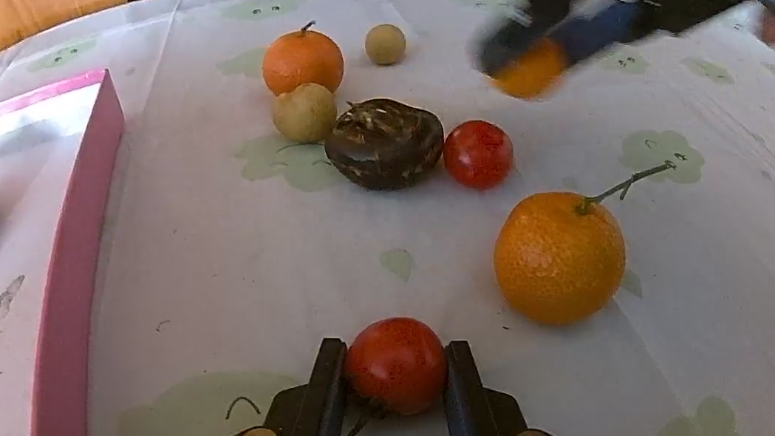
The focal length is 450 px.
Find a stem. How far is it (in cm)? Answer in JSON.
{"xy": [587, 207], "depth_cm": 12.2}
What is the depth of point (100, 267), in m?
0.141
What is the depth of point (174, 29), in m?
0.283
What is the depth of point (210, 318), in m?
0.132
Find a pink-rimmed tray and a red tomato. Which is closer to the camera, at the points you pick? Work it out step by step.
Pink-rimmed tray: pixel (77, 193), depth ≈ 12.9 cm
Red tomato: pixel (477, 154), depth ≈ 16.7 cm
Depths: 12.9 < 16.7
Closer: pink-rimmed tray
